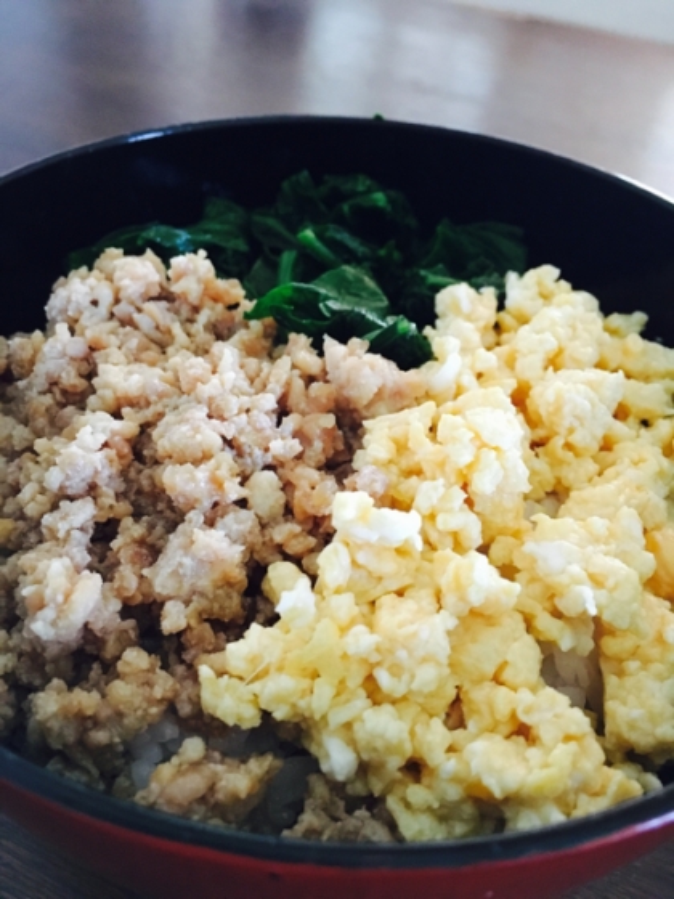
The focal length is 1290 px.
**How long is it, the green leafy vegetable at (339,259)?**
roughly 9.0 cm

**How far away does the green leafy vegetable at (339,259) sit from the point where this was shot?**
roughly 25.7 cm

